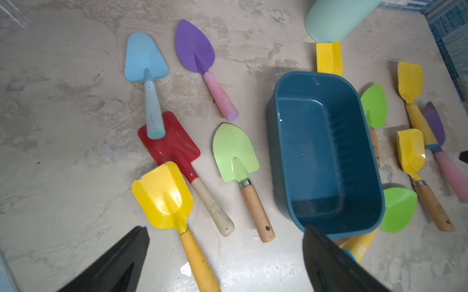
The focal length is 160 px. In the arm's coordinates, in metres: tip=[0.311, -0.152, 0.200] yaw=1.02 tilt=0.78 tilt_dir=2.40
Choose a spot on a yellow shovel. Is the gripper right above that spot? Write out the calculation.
Yellow shovel: pixel (160, 190)
Spot straight below the gripper: (205, 209)
Offset right in the picture ~ -0.068 m
Offset up in the picture ~ 0.027 m
Picture right, in the arm's axes = (cos(yaw), sin(yaw)) = (cos(1.02), sin(1.02)) = (0.523, 0.852)
Picture up, in the arm's axes = (-sin(yaw), cos(yaw)) = (-0.852, 0.523)
Move = offset right * picture right + offset up * picture up = -0.068 * (0.523, 0.852) + 0.027 * (-0.852, 0.523) = (-0.059, -0.044) m
Target = tip + move = (0.311, -0.152) + (-0.059, -0.044) = (0.252, -0.196) m
Length of the move = sqrt((-0.059)**2 + (-0.044)**2) = 0.074 m
Lined up (within 0.02 m)? 0.074 >= 0.02, so no
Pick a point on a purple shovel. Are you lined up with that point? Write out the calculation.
Purple shovel: pixel (194, 49)
Spot straight below the gripper: (205, 209)
Offset right in the picture ~ -0.032 m
Offset up in the picture ~ 0.276 m
Picture right, in the arm's axes = (cos(yaw), sin(yaw)) = (cos(1.02), sin(1.02)) = (0.523, 0.852)
Picture up, in the arm's axes = (-sin(yaw), cos(yaw)) = (-0.852, 0.523)
Move = offset right * picture right + offset up * picture up = -0.032 * (0.523, 0.852) + 0.276 * (-0.852, 0.523) = (-0.252, 0.117) m
Target = tip + move = (0.311, -0.152) + (-0.252, 0.117) = (0.059, -0.035) m
Length of the move = sqrt((-0.252)**2 + 0.117**2) = 0.278 m
Lined up (within 0.02 m)? 0.278 >= 0.02, so no
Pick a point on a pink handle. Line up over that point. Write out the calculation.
Pink handle: pixel (229, 112)
Spot straight below the gripper: (205, 209)
Offset right in the picture ~ 0.034 m
Offset up in the picture ~ 0.145 m
Picture right, in the arm's axes = (cos(yaw), sin(yaw)) = (cos(1.02), sin(1.02)) = (0.523, 0.852)
Picture up, in the arm's axes = (-sin(yaw), cos(yaw)) = (-0.852, 0.523)
Move = offset right * picture right + offset up * picture up = 0.034 * (0.523, 0.852) + 0.145 * (-0.852, 0.523) = (-0.106, 0.105) m
Target = tip + move = (0.311, -0.152) + (-0.106, 0.105) = (0.205, -0.047) m
Length of the move = sqrt((-0.106)**2 + 0.105**2) = 0.149 m
Lined up before the move (within 0.02 m)? 0.149 >= 0.02, so no
